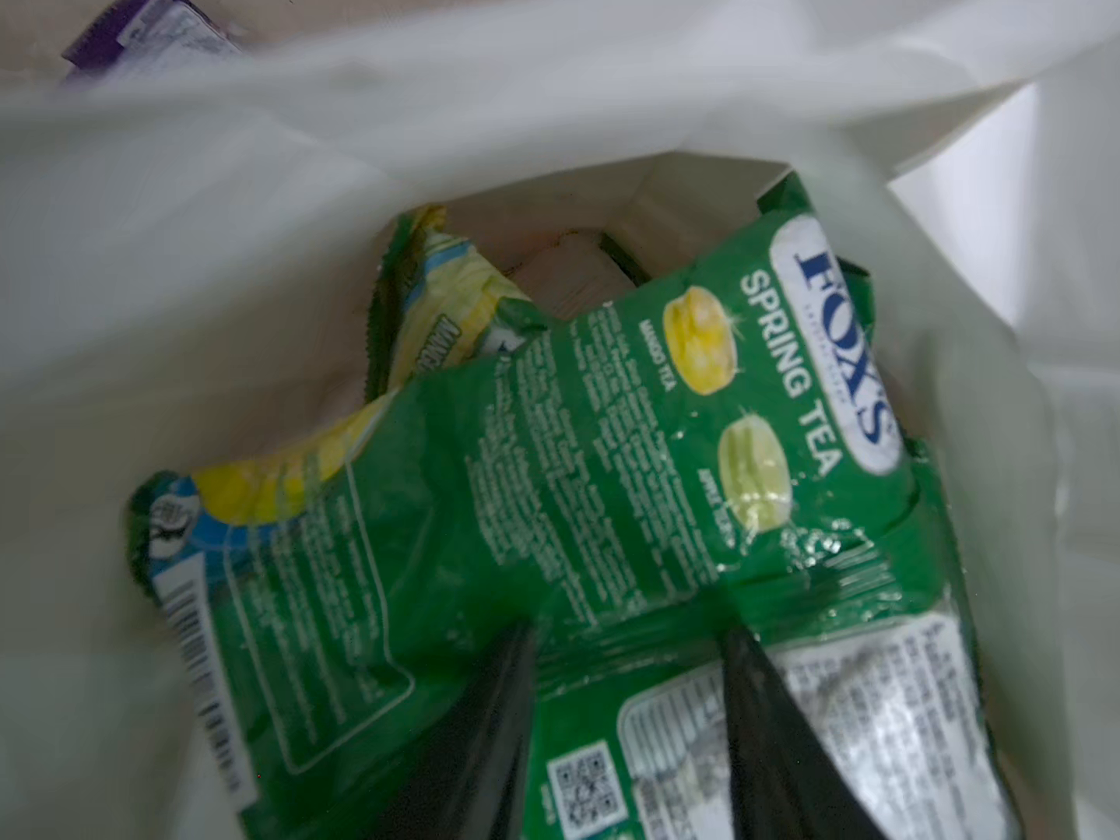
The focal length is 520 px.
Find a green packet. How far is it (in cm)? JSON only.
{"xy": [665, 455], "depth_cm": 9.0}
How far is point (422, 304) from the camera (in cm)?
11.6
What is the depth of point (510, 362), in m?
0.10
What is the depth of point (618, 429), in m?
0.09
